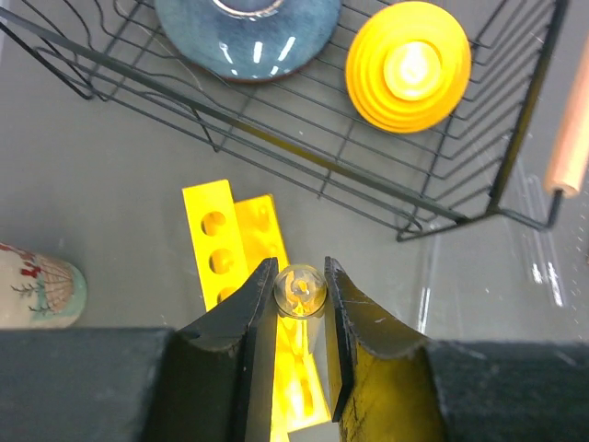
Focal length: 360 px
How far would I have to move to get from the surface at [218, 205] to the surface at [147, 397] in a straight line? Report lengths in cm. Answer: 26.9
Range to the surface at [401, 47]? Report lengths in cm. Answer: 32.8
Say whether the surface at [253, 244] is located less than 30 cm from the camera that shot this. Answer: No.
